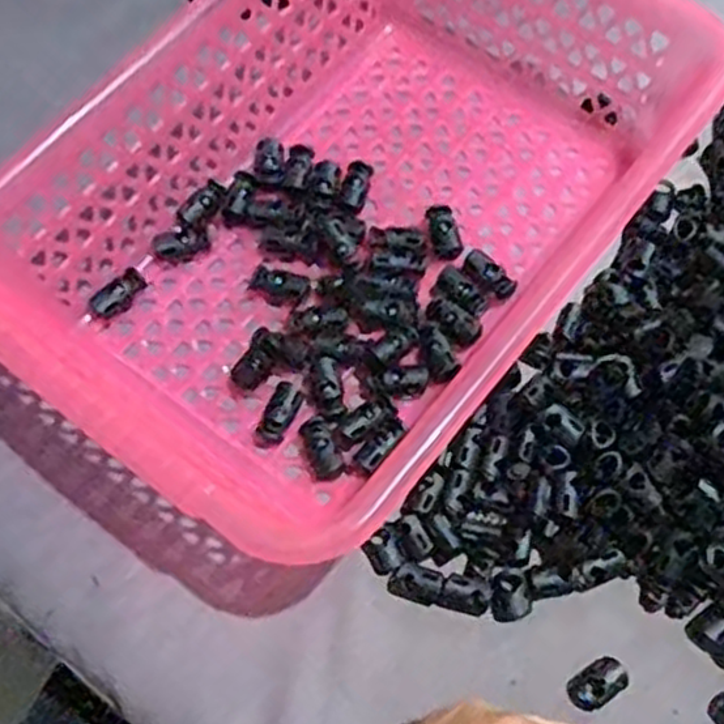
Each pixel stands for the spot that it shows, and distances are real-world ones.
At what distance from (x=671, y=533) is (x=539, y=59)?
0.251 m

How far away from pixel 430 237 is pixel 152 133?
0.137 metres

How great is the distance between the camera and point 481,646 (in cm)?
33.7

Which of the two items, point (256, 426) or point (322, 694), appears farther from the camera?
point (256, 426)

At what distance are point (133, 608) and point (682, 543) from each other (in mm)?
225

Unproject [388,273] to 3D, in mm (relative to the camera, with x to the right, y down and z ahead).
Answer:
(13, -41, 404)

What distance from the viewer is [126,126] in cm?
39.2

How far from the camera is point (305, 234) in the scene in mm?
421

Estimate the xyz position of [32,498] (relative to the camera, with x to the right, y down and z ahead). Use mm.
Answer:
(-144, 60, 379)

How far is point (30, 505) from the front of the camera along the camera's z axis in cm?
37.8

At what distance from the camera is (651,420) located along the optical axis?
34.4 centimetres

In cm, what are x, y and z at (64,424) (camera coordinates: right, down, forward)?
(-13.4, 2.9, 39.2)

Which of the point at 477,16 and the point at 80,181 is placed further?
the point at 477,16

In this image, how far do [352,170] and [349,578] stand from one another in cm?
20.4

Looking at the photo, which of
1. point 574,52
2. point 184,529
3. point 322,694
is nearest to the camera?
point 322,694

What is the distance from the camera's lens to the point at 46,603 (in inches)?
14.08

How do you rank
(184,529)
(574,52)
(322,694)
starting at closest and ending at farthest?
1. (322,694)
2. (184,529)
3. (574,52)

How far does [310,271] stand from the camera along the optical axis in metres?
0.412

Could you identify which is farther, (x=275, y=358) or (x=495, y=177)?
(x=495, y=177)

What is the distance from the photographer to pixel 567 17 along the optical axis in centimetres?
42.1

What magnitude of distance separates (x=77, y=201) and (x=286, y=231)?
9.5 cm

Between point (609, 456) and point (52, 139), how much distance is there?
26.4cm

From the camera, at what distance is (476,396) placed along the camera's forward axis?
0.307 meters
